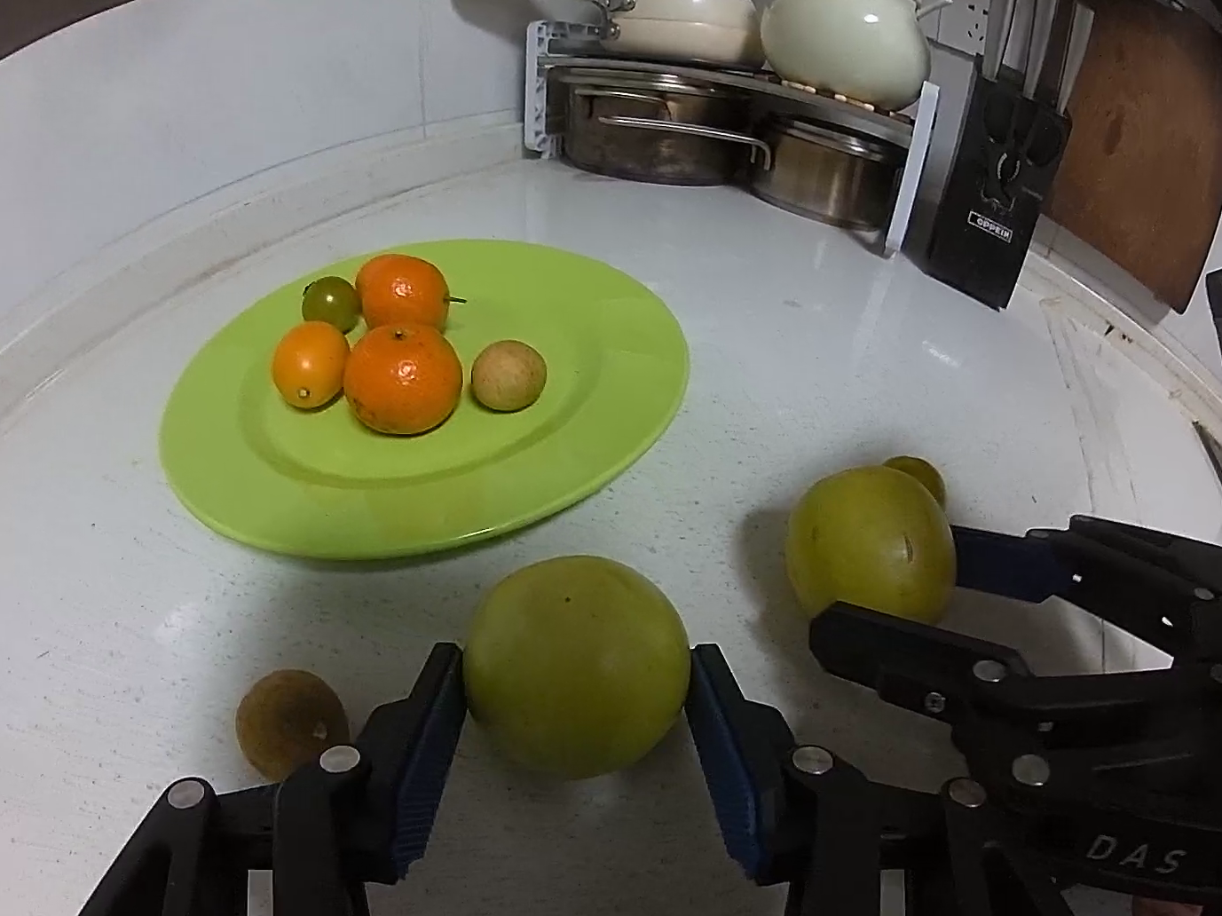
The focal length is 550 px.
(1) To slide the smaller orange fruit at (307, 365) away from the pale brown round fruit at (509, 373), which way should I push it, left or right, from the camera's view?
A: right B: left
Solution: B: left
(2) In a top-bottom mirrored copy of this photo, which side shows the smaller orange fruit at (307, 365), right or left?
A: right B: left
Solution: B: left
